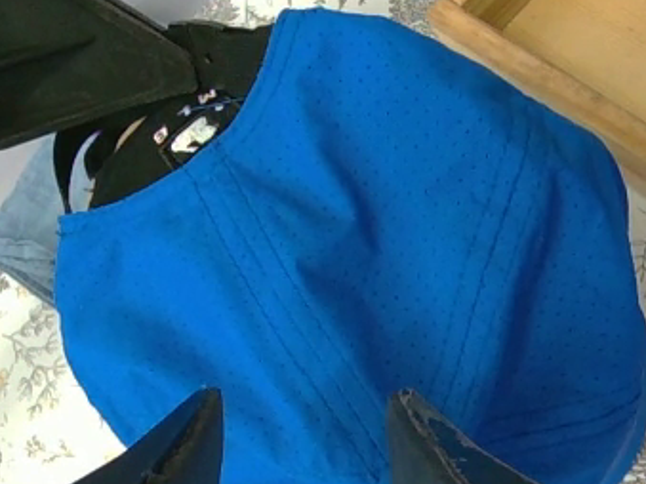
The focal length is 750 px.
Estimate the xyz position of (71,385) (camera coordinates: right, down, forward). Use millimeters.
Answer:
(-191, 109, 556)

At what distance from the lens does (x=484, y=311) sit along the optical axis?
0.192 metres

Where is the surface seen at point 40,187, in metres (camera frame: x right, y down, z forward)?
(-0.237, -0.045, 0.627)

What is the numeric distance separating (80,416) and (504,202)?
1.426ft

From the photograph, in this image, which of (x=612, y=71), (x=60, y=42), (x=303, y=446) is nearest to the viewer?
(x=303, y=446)

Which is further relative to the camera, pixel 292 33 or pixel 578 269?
pixel 292 33

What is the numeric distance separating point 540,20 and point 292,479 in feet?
1.255

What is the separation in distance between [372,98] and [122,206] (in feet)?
0.272

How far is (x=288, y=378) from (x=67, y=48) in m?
0.124

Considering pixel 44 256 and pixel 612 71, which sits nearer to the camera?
pixel 612 71

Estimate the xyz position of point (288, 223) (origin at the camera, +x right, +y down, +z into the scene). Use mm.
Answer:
(-10, -5, 208)

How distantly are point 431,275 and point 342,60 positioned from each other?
2.67 inches

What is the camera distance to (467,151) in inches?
7.95

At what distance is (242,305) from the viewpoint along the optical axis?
0.673 ft

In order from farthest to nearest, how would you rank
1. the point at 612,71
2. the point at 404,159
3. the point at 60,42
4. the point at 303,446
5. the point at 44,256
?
the point at 44,256, the point at 612,71, the point at 60,42, the point at 404,159, the point at 303,446

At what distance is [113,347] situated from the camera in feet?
0.738

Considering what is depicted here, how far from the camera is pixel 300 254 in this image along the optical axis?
203mm

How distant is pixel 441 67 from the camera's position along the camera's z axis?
0.210 meters

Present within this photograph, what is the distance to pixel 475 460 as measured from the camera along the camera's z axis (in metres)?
0.102

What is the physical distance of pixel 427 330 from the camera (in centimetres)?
19.5

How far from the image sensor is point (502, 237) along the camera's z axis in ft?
0.639

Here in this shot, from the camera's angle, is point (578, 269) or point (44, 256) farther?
point (44, 256)

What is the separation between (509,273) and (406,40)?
0.236ft
